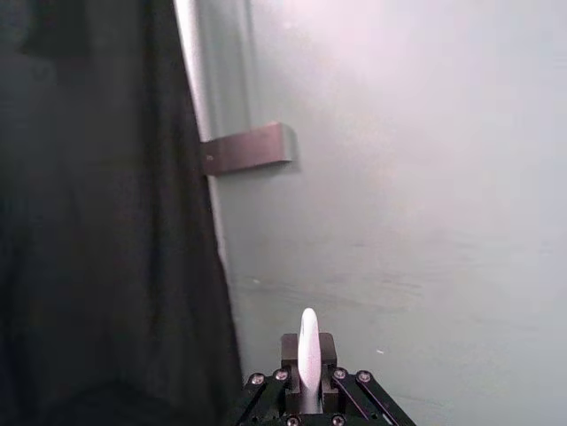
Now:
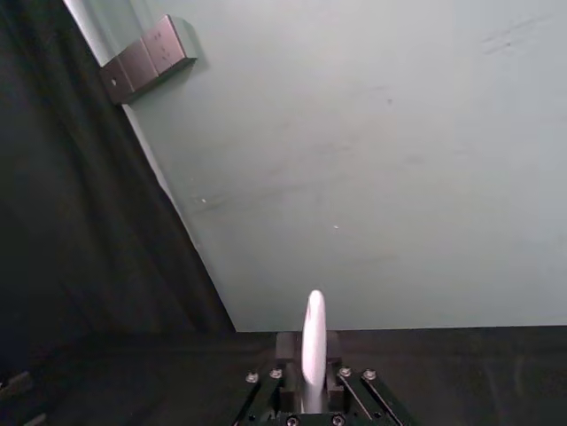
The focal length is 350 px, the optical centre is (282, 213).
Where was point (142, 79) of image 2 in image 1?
[236, 164]
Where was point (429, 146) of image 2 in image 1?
[495, 311]
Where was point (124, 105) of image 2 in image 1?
[211, 176]
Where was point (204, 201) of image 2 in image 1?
[256, 281]
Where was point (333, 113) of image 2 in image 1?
[407, 249]
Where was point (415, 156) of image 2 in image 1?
[479, 315]
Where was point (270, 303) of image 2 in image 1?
hidden
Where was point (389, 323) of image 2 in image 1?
out of view
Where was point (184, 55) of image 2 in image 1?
[283, 158]
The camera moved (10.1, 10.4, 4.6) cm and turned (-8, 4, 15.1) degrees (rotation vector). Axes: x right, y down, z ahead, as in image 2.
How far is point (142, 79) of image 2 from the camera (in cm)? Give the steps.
Match in image 1: (236, 164)
Lens distortion: small
Without the rotation = (236, 164) rotated by (8, -4, -15.1) degrees = (191, 130)
Disparity in y = 130 − 79 = 51 px
Pixels from centre = 130 − 213 = -83 px
Depth = (focal length × move down − pixels from centre × move ahead) ÷ disparity = (350 × 10.4 − (-83) × 4.6) ÷ 51 = (3640 − (-381.8)) ÷ 51 = 4021.8 ÷ 51 = 78.9 cm
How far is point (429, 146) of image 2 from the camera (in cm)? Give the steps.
Match in image 1: (495, 311)
Lens distortion: small
Without the rotation = (495, 311) rotated by (8, -4, -15.1) degrees = (470, 206)
Disparity in y = 206 − 146 = 60 px
Pixels from centre = 206 − 213 = -7 px
Depth = (focal length × move down − pixels from centre × move ahead) ÷ disparity = (350 × 10.4 − (-7) × 4.6) ÷ 60 = (3640 − (-32.2)) ÷ 60 = 3672.2 ÷ 60 = 61.2 cm
